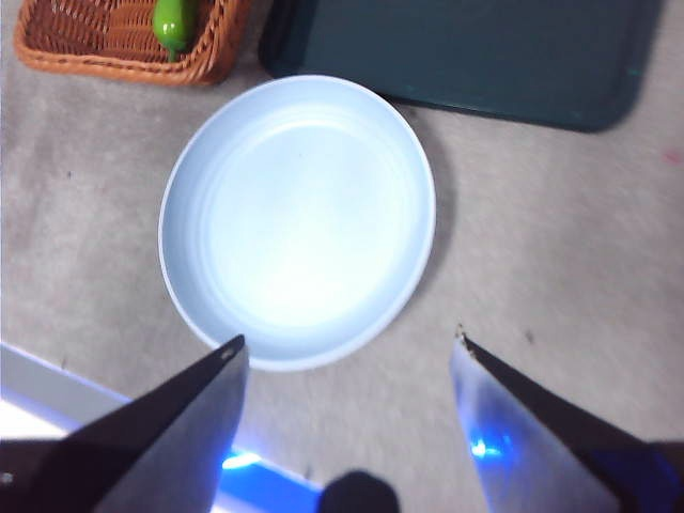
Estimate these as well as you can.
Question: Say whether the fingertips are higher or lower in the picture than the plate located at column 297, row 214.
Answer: lower

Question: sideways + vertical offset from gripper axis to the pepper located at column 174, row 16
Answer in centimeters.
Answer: left by 13.2 cm, then up by 10.8 cm

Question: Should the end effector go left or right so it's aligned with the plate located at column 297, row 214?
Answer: left

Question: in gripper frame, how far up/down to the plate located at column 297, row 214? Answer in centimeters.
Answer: down by 2.6 cm

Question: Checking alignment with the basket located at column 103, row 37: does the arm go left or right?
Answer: left

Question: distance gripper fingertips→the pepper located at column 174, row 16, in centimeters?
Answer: 33.7 cm

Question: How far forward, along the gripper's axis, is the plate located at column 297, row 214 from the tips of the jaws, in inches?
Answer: 8.6 in

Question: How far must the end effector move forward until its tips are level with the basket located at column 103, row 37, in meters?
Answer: 0.352 m

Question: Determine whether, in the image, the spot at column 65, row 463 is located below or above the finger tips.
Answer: below

